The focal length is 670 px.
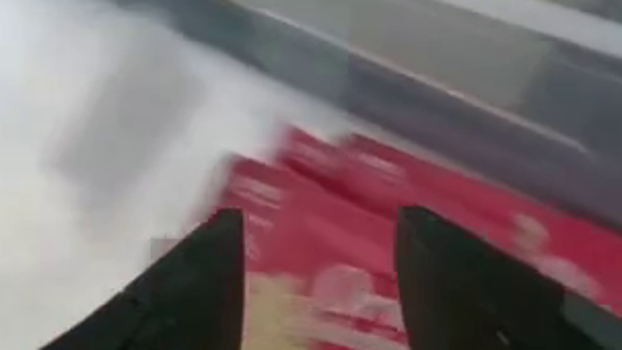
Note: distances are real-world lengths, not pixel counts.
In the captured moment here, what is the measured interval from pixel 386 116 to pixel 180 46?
10.4cm

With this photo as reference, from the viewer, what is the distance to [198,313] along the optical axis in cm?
6.9

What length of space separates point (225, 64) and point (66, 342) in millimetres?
253

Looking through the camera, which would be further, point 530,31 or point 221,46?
point 221,46

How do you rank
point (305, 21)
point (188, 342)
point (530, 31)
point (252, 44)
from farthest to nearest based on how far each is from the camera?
1. point (252, 44)
2. point (305, 21)
3. point (530, 31)
4. point (188, 342)

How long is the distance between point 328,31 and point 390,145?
2.14 inches

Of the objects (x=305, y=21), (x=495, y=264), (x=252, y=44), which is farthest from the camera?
(x=252, y=44)

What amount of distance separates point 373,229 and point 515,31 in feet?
0.288

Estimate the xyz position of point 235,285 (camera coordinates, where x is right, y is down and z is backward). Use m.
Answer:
(-0.010, 0.015, -0.091)

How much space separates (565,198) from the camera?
10.58 inches

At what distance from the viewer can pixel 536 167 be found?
0.905ft

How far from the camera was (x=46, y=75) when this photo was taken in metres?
0.316

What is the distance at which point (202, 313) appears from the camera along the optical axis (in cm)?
7.0

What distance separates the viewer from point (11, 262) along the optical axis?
0.291 m

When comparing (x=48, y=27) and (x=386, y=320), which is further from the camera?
(x=48, y=27)

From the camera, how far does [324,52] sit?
0.293 metres

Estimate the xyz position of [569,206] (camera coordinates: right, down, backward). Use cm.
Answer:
(9.8, 1.1, -26.6)

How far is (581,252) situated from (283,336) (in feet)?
0.364

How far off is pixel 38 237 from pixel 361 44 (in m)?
0.166

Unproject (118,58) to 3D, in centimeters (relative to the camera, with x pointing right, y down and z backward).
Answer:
(-9.4, -5.7, -31.4)

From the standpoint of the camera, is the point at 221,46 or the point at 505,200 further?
the point at 221,46

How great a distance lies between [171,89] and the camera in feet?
1.004

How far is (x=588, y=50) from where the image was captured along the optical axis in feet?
0.606
